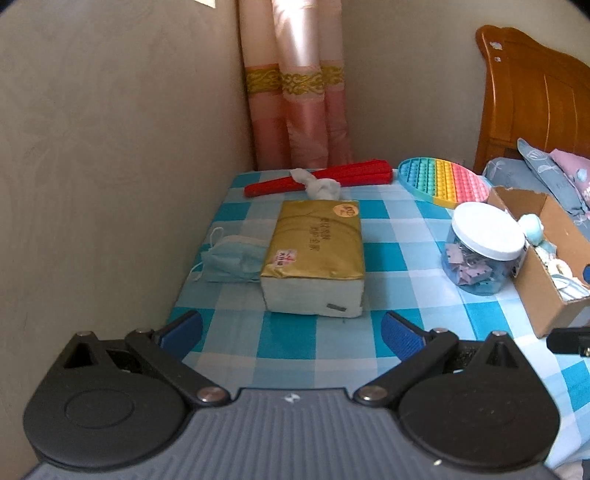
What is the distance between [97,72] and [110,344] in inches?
8.19

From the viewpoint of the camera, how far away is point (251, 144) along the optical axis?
26.24 inches

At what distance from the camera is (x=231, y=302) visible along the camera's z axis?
300 millimetres

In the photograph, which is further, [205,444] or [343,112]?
[343,112]

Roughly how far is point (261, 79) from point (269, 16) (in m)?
0.160

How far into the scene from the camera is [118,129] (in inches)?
7.52

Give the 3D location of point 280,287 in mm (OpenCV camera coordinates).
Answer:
(-11, 36, 253)

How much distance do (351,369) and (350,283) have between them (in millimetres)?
79

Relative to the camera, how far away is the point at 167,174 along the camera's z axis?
0.289m

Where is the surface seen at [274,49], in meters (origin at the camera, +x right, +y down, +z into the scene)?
(-0.040, -0.445, 0.501)

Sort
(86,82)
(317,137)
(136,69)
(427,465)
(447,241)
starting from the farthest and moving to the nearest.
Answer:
(317,137) → (447,241) → (136,69) → (86,82) → (427,465)

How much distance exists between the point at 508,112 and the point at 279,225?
3.821ft

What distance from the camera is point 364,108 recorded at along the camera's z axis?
1.041 meters

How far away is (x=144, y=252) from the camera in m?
0.247

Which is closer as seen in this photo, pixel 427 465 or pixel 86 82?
pixel 427 465

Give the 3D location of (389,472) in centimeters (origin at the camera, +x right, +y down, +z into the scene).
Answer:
(1.7, 3.8, 3.3)

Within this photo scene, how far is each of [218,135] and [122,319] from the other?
35.5cm

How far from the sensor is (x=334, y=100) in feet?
1.979

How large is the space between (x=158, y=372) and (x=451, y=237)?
319mm

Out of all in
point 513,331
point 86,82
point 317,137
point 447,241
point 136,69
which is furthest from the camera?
point 317,137

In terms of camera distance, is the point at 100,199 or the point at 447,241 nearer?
the point at 100,199

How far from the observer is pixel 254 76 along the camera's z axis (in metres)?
0.544

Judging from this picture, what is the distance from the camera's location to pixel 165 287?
286 mm
